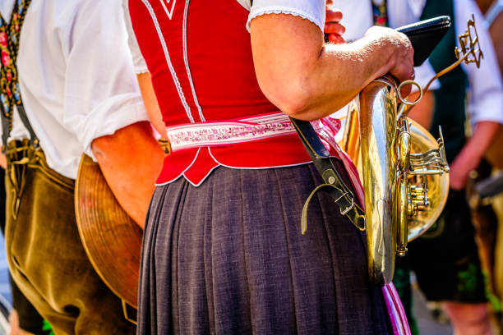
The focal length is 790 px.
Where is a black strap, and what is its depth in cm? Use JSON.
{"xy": [328, 177], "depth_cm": 131.0}
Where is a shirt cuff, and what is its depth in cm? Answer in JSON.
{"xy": [111, 119], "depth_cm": 182.9}
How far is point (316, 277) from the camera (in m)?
1.300
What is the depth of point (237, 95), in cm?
136.1
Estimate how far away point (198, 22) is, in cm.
134.2
